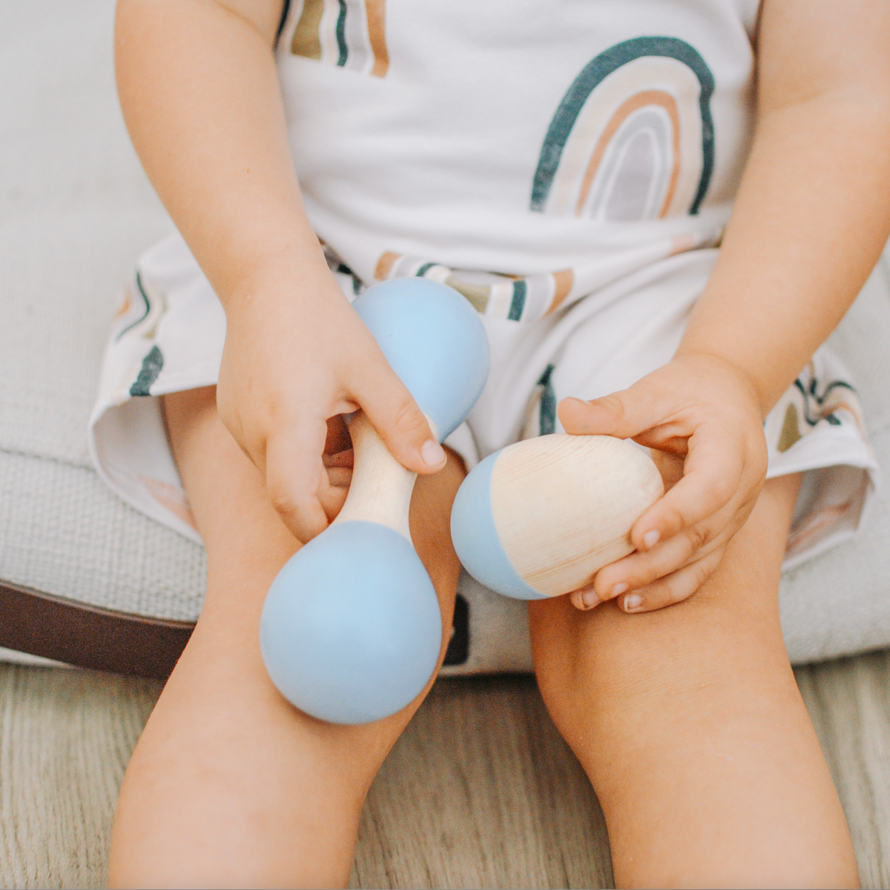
camera depth of the second blue maraca at (368, 549) (cm): 41.1
line length the wooden egg shaker at (552, 511) to the second blue maraca at (368, 549) (cm): 5.8
nearer the camera, the wooden egg shaker or the point at (23, 403): wooden egg shaker
the point at (487, 215) observed depth (cm): 54.4
the point at (23, 403) to the point at (696, 425) straight line (cm): 29.8
